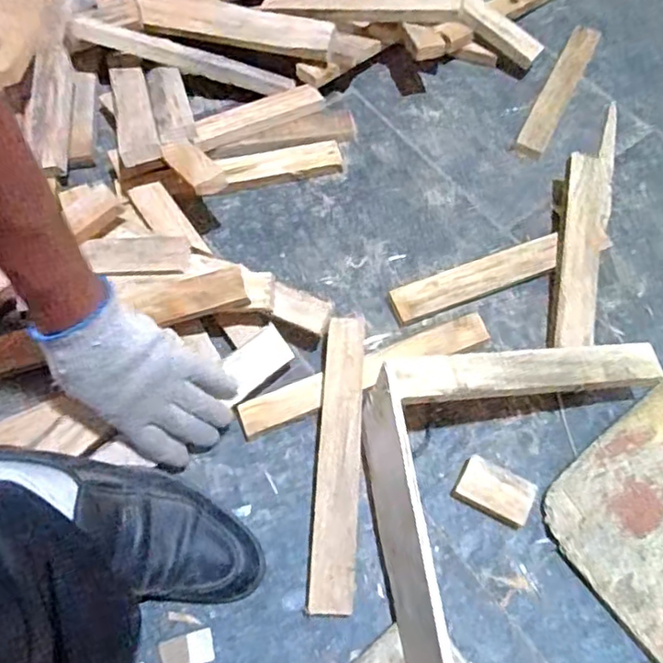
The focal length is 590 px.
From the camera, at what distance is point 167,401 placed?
52.5 centimetres

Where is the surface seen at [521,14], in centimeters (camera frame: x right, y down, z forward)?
(29.1, -48.8, 89.8)

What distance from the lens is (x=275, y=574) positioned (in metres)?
0.540

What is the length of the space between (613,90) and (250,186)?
0.550 meters

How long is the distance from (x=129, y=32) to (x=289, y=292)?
43.0cm

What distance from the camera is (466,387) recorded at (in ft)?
1.725

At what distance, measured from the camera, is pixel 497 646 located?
20.32 inches

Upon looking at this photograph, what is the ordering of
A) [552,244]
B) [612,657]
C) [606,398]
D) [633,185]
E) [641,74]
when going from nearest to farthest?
[612,657], [606,398], [552,244], [633,185], [641,74]

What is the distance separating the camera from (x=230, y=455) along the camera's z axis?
1.934 feet

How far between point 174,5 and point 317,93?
0.777 feet

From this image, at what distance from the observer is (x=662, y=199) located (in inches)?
29.96

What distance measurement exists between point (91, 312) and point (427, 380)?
0.280m

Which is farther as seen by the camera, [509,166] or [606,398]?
[509,166]

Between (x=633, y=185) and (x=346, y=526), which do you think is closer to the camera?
(x=346, y=526)

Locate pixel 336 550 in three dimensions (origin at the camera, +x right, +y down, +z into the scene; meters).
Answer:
(0.005, 0.196, 0.528)

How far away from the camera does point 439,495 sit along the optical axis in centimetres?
57.5

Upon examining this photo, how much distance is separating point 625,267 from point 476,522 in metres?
0.371

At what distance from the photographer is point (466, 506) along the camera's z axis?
570 millimetres

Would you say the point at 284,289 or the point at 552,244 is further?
the point at 552,244

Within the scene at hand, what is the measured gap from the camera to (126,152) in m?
0.649

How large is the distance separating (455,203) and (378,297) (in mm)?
173

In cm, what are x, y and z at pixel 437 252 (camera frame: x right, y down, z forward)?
(12.7, -9.4, 70.2)

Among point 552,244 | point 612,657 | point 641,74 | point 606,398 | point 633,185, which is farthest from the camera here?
point 641,74
